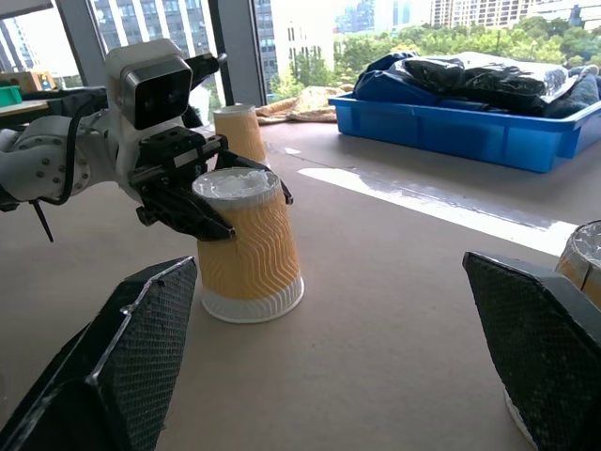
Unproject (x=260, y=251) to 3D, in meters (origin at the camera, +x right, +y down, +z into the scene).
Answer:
(-0.021, 0.017, 0.234)

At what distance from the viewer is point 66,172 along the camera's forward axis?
294mm

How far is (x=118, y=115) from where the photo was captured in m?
0.251

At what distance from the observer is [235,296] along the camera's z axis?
0.241m

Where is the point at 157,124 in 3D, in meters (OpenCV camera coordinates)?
(-0.096, -0.070, 0.259)

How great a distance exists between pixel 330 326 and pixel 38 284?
24.5 centimetres

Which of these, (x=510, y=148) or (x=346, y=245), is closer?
(x=346, y=245)

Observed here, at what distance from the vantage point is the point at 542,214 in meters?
0.321

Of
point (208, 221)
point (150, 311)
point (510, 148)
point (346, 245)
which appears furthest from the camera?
point (510, 148)

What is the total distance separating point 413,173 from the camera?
1.427 feet

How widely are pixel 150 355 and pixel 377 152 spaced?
489 millimetres

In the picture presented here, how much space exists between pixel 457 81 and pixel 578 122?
0.167 m

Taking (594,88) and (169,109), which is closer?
(169,109)

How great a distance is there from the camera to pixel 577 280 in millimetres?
135

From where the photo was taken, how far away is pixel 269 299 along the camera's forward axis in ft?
0.794

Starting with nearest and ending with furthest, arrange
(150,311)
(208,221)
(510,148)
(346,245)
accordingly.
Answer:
1. (150,311)
2. (208,221)
3. (346,245)
4. (510,148)

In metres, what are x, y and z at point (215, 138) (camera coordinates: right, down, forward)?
(-0.059, -0.064, 0.279)

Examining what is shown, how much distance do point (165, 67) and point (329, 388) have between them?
0.213 meters

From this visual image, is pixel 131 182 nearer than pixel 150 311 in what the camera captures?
No

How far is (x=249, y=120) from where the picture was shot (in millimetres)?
480

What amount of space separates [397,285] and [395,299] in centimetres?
1.5

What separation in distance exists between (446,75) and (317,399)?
485 mm

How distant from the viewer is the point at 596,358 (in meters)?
0.057
